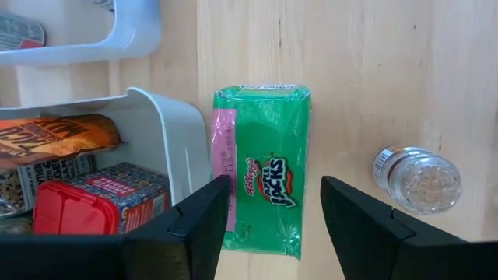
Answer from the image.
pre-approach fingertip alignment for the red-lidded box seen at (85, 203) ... Left: 12 centimeters, down: 4 centimeters.
